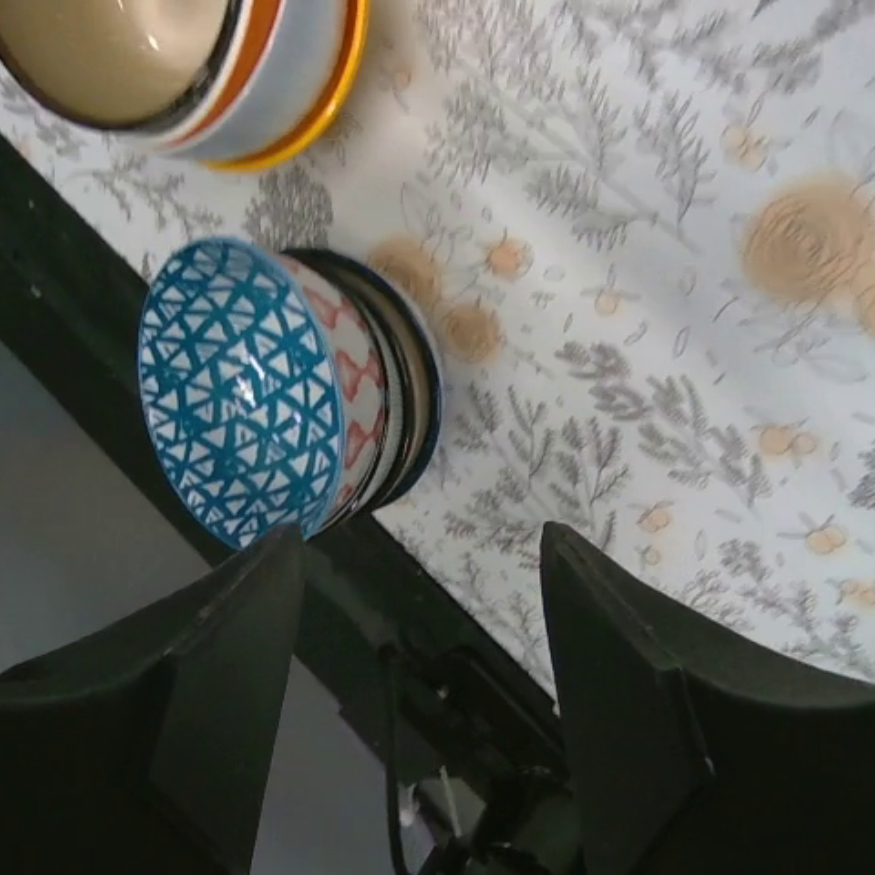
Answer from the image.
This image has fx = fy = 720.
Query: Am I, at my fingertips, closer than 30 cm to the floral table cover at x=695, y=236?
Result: yep
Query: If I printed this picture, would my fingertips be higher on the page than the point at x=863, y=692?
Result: yep
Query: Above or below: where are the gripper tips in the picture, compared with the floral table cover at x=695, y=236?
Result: below
